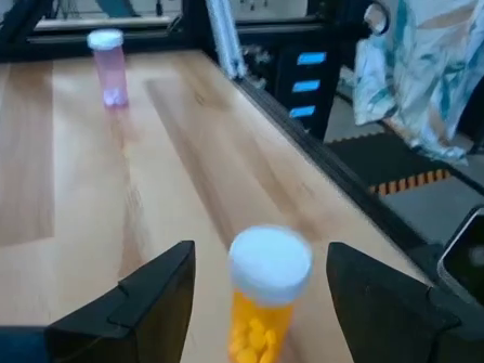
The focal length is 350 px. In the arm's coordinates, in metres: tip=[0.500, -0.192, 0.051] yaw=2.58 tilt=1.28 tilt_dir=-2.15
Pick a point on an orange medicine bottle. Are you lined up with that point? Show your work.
Orange medicine bottle: pixel (271, 256)
Where the gripper would land if lowered straight down: (267, 264)
Offset right in the image ≈ 0.001 m
Offset up in the image ≈ 0.002 m
Image right, in the arm's axes = (cos(yaw), sin(yaw)) = (cos(2.58), sin(2.58)) = (-0.846, 0.533)
Image up, in the arm's axes = (-sin(yaw), cos(yaw)) = (-0.533, -0.846)
Move = offset right * image right + offset up * image up = 0.001 * (-0.846, 0.533) + 0.002 * (-0.533, -0.846) = (-0.002, -0.001) m
Goal = tip + move = (0.500, -0.192) + (-0.002, -0.001) = (0.498, -0.193) m
Length of the move = sqrt((-0.002)^2 + (-0.001)^2) = 0.002 m
Lined up (within 0.02 m)? 0.002 < 0.02, so yes
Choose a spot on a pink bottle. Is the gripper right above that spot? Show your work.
Pink bottle: pixel (105, 39)
Where the gripper would land if lowered straight down: (267, 264)
Offset right in the image ≈ -0.119 m
Offset up in the image ≈ 0.232 m
Image right, in the arm's axes = (cos(yaw), sin(yaw)) = (cos(2.58), sin(2.58)) = (-0.846, 0.533)
Image up, in the arm's axes = (-sin(yaw), cos(yaw)) = (-0.533, -0.846)
Move = offset right * image right + offset up * image up = -0.119 * (-0.846, 0.533) + 0.232 * (-0.533, -0.846) = (-0.023, -0.260) m
Goal = tip + move = (0.500, -0.192) + (-0.023, -0.260) = (0.477, -0.452) m
Length of the move = sqrt((-0.023)^2 + (-0.260)^2) = 0.261 m
Lined up (within 0.02 m)? 0.261 >= 0.02, so no
